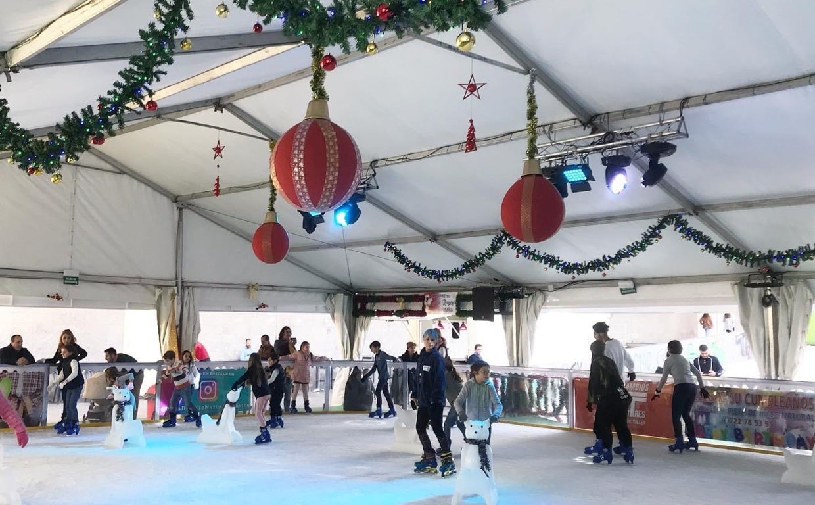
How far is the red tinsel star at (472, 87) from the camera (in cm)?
703.1
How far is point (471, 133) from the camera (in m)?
7.176
